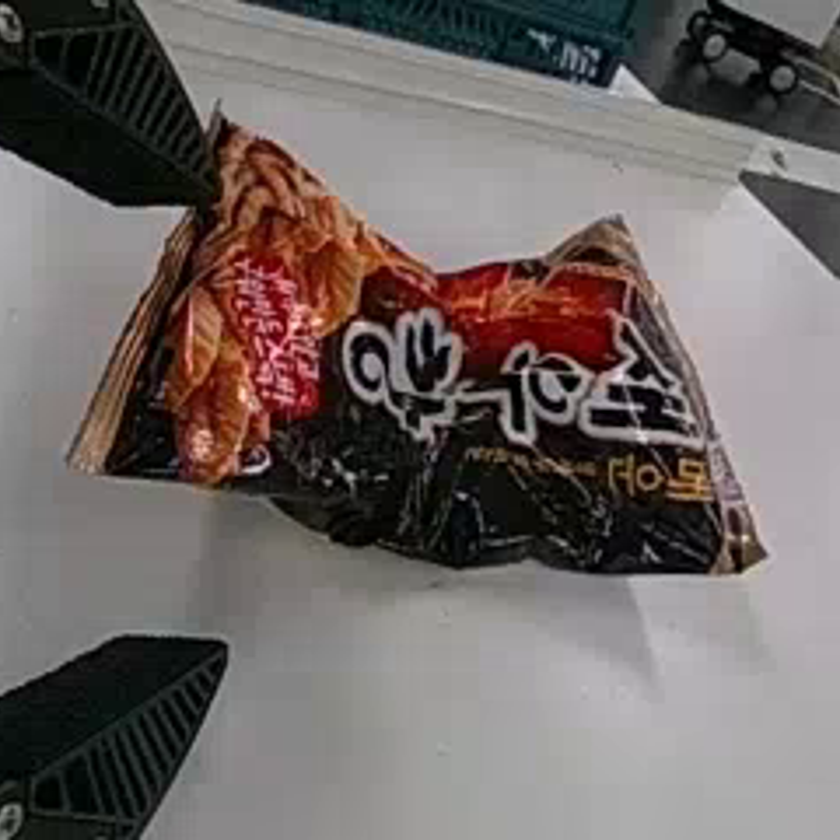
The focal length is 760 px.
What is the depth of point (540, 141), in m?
0.545
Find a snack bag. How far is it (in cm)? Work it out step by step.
Location: (460, 411)
Opposite edges: (146, 297), (717, 440)
Apparent size = sqrt((717 - 146)^2 + (440 - 297)^2) = 589 px
True size: about 17.5 cm
Depth = focal length * true size / apparent size = 760 * 17.5 / 589 = 22.6 cm
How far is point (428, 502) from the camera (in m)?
0.233
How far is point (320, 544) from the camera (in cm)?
23.1
